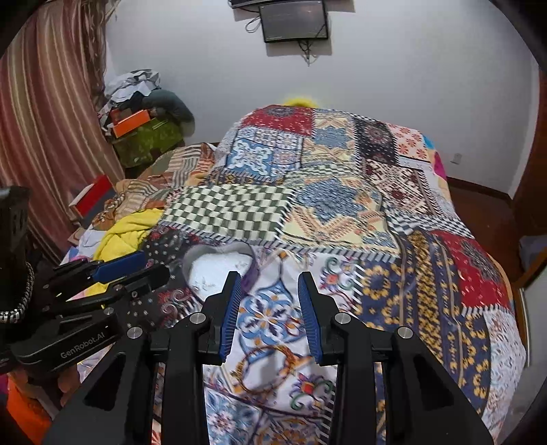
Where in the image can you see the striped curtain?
(47,119)

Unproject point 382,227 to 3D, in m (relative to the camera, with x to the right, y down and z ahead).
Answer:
(0.191, 0.002, 0.314)

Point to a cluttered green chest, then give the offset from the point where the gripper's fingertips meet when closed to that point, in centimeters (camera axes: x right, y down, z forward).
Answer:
(147,136), offset (-85.9, -68.1, 111.7)

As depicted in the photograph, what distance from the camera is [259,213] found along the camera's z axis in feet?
1.05

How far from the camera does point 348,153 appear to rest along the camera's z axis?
1.824 ft

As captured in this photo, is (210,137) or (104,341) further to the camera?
(210,137)

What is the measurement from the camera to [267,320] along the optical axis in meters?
0.23

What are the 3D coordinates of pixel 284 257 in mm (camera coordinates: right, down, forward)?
(23, 39, 270)

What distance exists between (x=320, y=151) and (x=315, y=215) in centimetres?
32.6

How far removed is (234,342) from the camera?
8.46 inches

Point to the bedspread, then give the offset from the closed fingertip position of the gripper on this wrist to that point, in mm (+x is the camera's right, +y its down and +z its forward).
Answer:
[342, 212], offset (121, -59, 198)

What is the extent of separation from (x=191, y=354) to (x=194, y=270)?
0.747ft

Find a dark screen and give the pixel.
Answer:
(293, 20)

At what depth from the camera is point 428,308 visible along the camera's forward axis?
6.89 inches

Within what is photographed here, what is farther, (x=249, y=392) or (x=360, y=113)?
(x=360, y=113)

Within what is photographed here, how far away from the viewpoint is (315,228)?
299mm

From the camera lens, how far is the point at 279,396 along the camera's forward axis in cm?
16.2

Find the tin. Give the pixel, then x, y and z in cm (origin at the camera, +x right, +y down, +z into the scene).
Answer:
(218, 267), at (-6.3, 5.4, 27.0)

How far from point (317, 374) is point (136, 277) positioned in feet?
0.64

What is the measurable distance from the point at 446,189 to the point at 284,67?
1174 millimetres

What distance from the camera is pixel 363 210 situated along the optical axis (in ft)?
1.10

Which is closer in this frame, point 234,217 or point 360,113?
point 234,217
